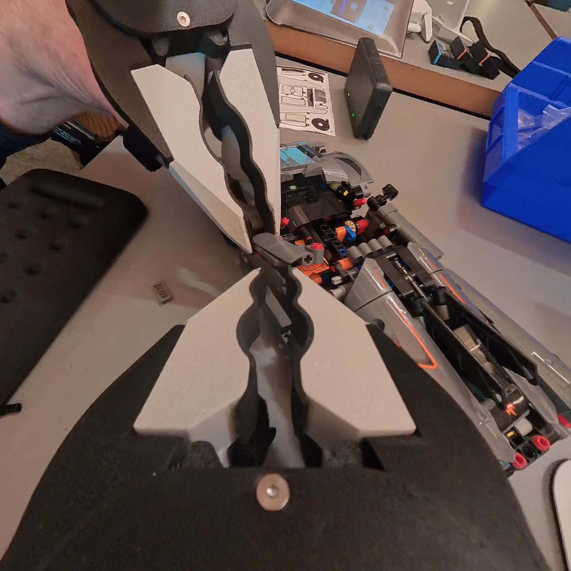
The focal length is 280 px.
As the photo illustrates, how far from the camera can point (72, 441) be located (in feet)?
0.187

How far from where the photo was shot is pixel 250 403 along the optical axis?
71mm

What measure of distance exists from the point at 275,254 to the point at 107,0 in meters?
0.130

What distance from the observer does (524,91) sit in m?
0.383

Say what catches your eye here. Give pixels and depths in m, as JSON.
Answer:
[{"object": "grey table", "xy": [431, 179], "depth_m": 0.339}, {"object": "blue bin", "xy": [554, 150], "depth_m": 0.258}]

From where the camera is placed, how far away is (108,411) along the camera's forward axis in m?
0.064

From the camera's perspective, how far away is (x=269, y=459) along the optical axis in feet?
0.521

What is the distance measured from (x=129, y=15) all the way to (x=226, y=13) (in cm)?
4.7

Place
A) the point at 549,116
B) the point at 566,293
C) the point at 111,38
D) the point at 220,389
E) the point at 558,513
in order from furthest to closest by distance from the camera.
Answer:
the point at 549,116 → the point at 566,293 → the point at 558,513 → the point at 111,38 → the point at 220,389

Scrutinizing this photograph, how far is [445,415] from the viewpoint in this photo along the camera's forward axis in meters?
0.067

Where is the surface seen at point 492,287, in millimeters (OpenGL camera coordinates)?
(187, -3, -263)

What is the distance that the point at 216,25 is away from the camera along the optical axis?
145 mm

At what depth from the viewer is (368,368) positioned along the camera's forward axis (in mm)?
78

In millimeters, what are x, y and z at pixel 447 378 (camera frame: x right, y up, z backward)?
(73, -43, -129)

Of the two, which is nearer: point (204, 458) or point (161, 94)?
point (204, 458)

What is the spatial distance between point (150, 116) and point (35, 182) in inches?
5.84

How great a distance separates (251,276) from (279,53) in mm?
490

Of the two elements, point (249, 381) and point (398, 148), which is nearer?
point (249, 381)
